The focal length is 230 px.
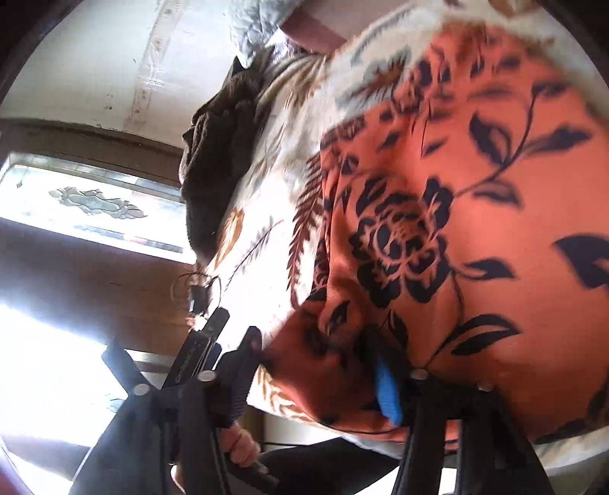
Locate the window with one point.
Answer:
(95, 206)

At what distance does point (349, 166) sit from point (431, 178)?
70 mm

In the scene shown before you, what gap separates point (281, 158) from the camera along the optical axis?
33.4 cm

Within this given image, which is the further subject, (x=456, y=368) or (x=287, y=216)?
(x=287, y=216)

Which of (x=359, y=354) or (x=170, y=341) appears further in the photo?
(x=170, y=341)

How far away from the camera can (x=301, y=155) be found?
311mm

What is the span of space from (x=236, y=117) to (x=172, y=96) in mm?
635

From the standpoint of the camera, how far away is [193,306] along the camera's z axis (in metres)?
0.493

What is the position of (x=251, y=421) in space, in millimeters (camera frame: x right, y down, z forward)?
(-302, 807, 1019)

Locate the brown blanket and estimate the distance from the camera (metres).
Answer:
[213,160], 0.504 metres

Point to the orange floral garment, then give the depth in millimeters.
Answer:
(476, 229), 75 millimeters

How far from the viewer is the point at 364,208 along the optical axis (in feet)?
0.453

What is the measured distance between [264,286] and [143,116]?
1237 mm

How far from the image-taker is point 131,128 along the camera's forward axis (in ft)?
2.622

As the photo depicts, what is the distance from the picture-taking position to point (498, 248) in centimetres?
6.6

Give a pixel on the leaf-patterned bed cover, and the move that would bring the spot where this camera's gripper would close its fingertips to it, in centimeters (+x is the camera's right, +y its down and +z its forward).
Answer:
(267, 236), offset (-6.1, -8.2, 19.7)

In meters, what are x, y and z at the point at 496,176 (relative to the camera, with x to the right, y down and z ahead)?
(0.078, -0.038, 0.069)

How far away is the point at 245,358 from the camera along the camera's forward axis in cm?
9.7

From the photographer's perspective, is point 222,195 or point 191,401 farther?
point 222,195

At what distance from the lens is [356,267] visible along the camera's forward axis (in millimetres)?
132

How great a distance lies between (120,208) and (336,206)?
1.104m
